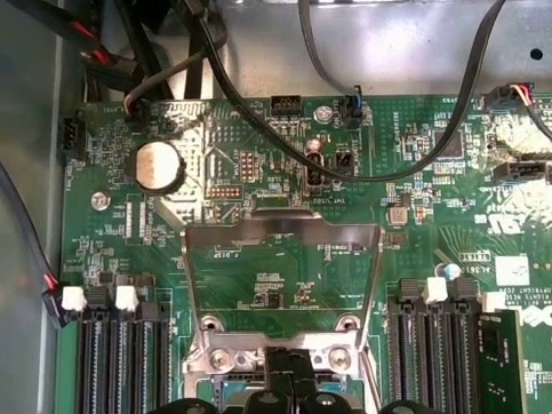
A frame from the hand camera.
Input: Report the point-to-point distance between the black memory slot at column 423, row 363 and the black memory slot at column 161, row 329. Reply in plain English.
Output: I get 10 centimeters.
